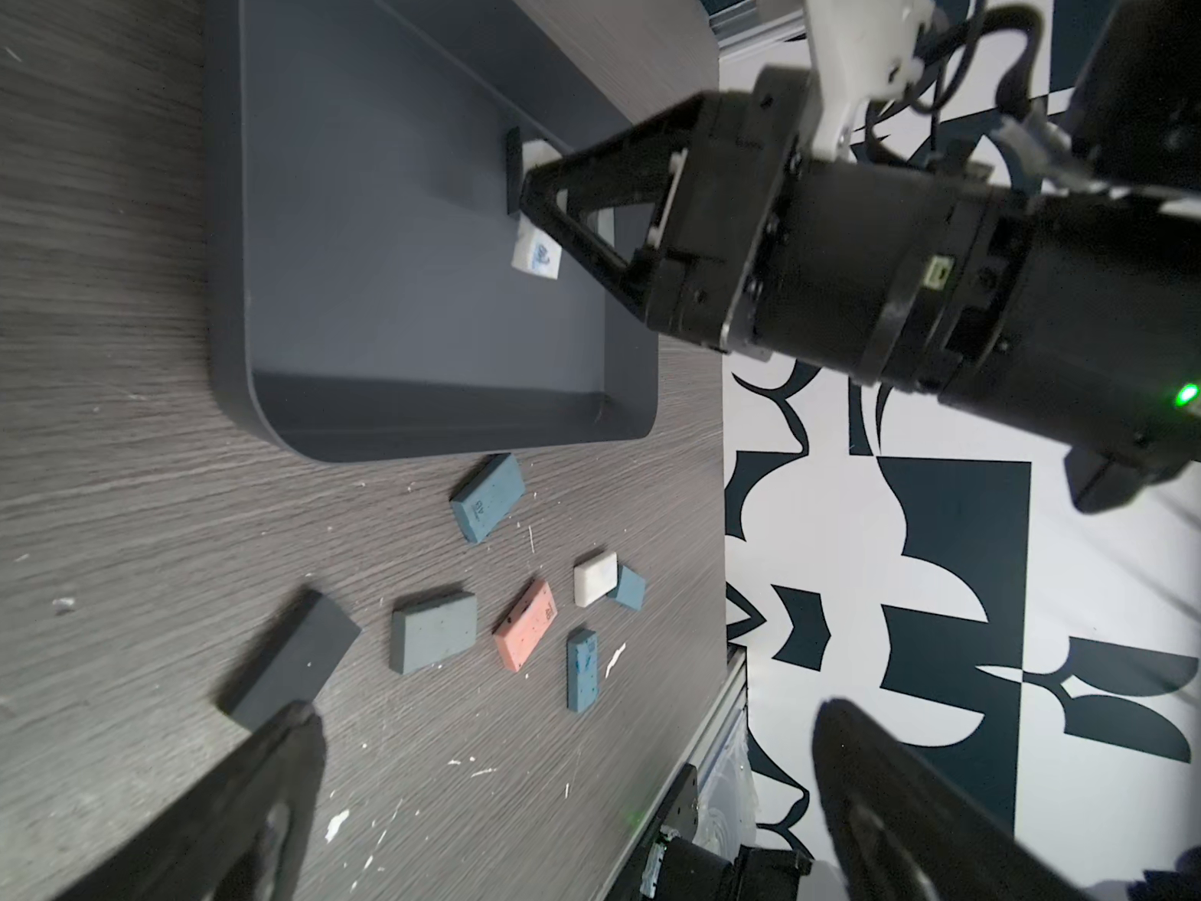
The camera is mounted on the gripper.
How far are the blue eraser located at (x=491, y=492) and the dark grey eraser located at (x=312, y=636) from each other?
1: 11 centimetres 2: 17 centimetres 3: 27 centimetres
1

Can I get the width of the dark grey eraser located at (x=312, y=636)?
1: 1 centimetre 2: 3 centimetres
2

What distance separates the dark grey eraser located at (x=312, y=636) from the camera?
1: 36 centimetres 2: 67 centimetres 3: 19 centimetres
3

